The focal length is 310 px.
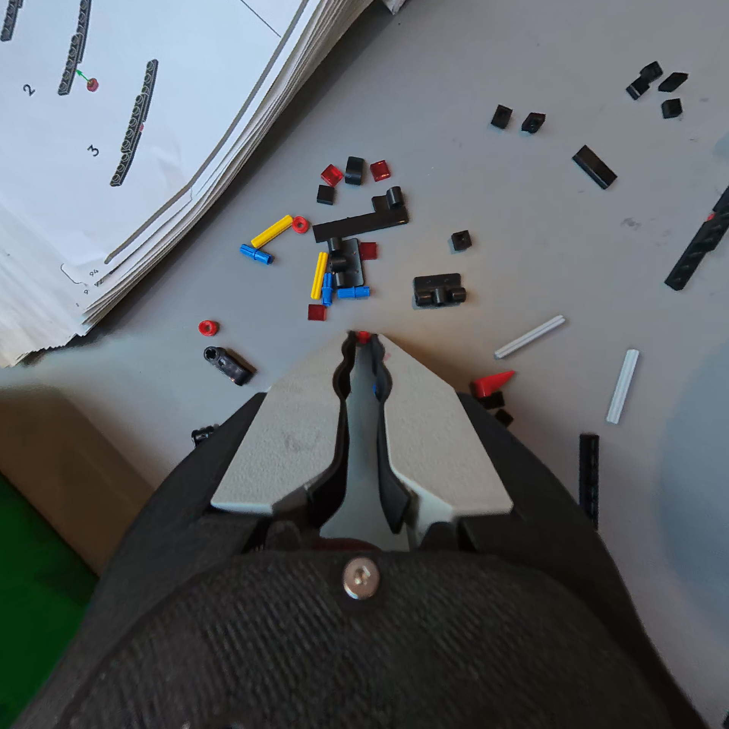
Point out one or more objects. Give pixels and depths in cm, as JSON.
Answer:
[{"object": "open instruction booklet", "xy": [118, 158], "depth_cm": 13.8}, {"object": "grey table", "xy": [513, 244], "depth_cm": 15.9}]

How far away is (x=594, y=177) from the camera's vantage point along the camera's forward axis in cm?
16.0

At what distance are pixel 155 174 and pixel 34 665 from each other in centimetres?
19.3

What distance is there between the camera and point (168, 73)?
5.25 inches

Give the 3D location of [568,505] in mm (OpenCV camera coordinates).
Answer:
(43, 30, 64)

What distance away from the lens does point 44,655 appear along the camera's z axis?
11.0 cm

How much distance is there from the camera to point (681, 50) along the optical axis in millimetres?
164

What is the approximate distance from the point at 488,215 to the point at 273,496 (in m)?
0.17

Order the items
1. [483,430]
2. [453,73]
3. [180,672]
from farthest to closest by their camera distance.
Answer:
1. [453,73]
2. [483,430]
3. [180,672]

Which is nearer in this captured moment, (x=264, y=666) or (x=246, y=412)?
(x=264, y=666)

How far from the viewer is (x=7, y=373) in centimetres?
14.6

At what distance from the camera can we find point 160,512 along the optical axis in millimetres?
63

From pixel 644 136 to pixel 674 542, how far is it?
214 millimetres

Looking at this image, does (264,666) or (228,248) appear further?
(228,248)

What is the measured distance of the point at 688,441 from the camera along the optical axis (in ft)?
0.53

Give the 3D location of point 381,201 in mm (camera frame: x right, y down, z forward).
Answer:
(9, -82, 154)

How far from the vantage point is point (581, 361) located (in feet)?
0.52

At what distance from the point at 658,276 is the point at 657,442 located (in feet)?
0.29
